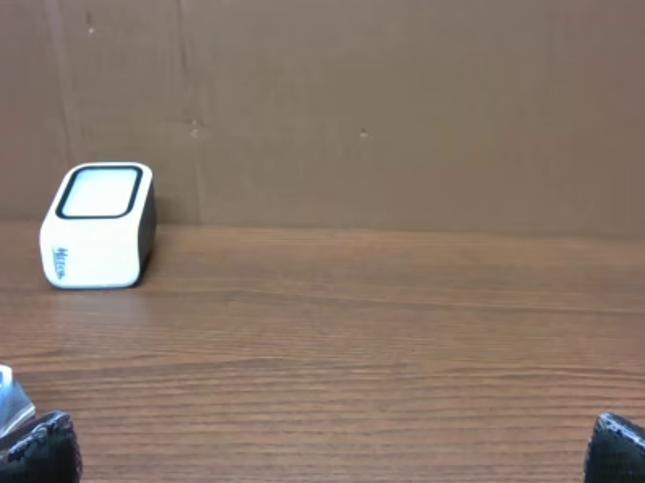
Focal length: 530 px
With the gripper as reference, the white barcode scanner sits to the left.
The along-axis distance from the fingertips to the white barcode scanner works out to 37.7cm.
